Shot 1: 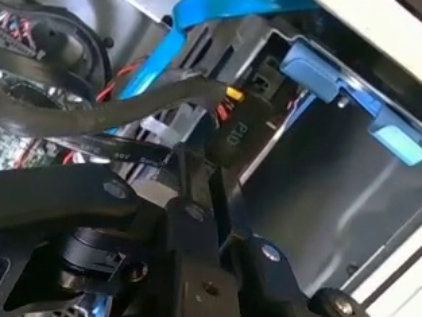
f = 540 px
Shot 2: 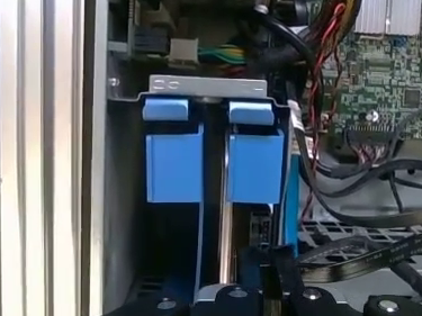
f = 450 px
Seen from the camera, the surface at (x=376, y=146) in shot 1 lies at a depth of 20.8cm.
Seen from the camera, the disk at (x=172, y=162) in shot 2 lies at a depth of 17.0cm.
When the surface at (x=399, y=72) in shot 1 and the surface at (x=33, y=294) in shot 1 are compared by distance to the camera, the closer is the surface at (x=33, y=294) in shot 1.
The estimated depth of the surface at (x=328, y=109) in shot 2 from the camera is 30.3cm.
